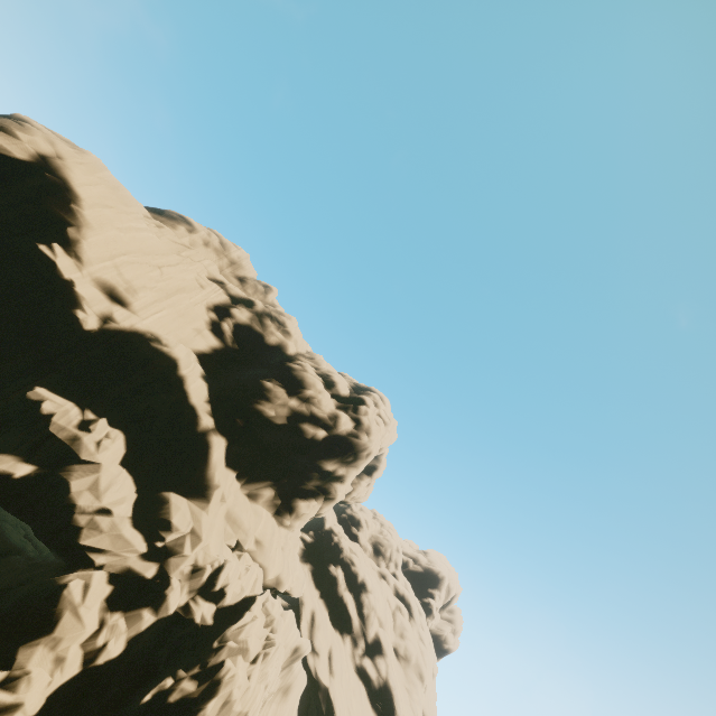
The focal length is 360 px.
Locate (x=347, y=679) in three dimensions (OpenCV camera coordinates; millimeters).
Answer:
(-984, 29371, 32649)

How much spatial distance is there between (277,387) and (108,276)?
12763 mm

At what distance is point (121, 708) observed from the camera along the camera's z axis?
13.7 metres

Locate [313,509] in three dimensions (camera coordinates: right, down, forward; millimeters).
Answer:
(-3410, 11353, 26831)

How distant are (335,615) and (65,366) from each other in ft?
117

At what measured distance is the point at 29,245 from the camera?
19695 mm

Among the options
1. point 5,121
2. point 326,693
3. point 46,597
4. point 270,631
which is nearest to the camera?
point 46,597

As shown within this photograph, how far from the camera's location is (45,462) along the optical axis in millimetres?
16483

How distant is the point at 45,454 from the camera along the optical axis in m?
16.7

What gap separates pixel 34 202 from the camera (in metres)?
20.3

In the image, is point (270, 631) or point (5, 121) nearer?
point (270, 631)

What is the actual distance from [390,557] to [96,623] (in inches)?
1856

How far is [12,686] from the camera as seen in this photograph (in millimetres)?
11853

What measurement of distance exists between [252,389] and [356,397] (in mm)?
10488

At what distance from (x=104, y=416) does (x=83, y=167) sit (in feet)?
53.6

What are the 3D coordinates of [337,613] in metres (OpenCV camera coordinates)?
(-2.25, 27.60, 38.62)

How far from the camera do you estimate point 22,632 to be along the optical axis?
1290 cm

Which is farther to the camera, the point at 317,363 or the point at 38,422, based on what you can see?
the point at 317,363

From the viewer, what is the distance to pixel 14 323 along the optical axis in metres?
18.8

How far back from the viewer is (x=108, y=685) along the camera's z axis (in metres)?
14.0

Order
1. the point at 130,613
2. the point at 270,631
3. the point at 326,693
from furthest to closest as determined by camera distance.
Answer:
the point at 326,693 → the point at 270,631 → the point at 130,613

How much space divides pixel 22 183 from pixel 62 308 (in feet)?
24.6
